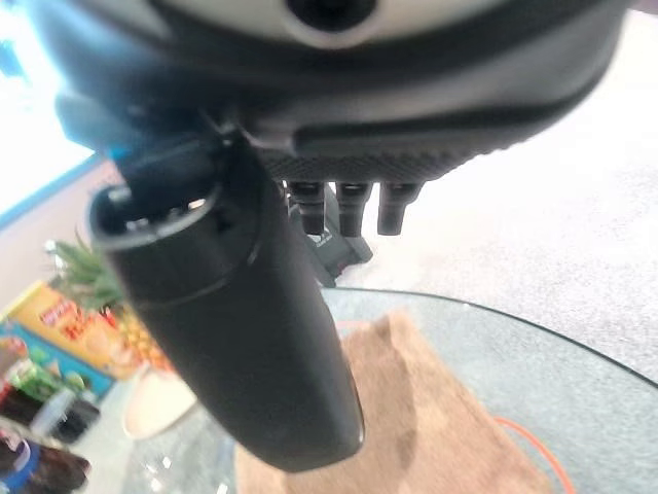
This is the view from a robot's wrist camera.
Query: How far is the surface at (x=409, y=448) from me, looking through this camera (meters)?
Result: around 0.182 metres
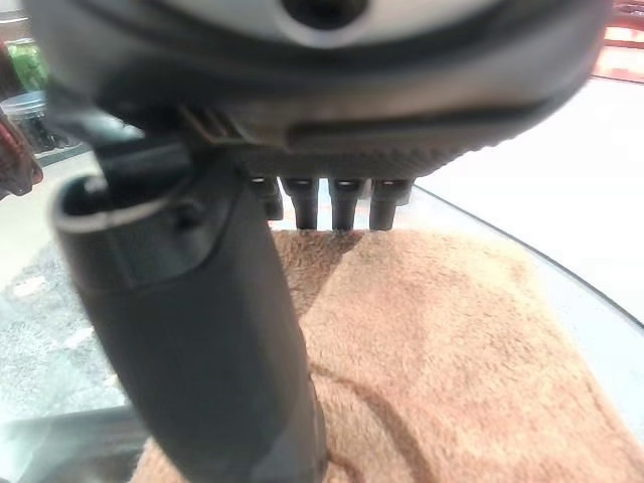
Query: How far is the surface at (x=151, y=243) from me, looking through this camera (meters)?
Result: around 0.046 metres
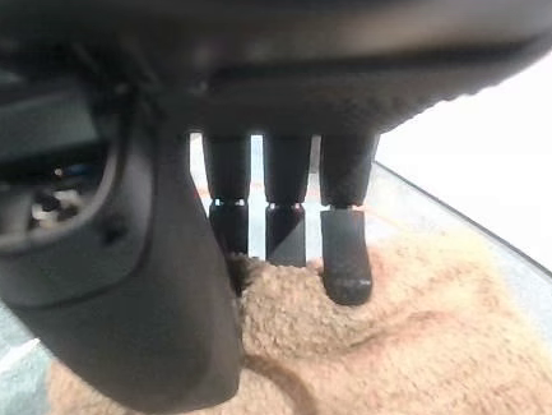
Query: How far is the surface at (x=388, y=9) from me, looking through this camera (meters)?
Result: around 0.048 metres
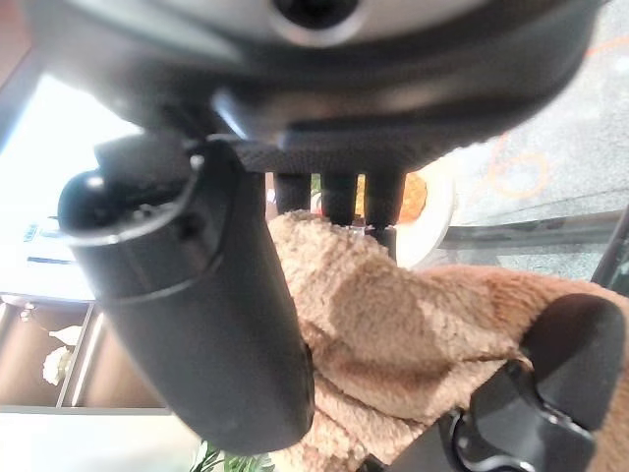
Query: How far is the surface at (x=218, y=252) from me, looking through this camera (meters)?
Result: around 0.051 metres
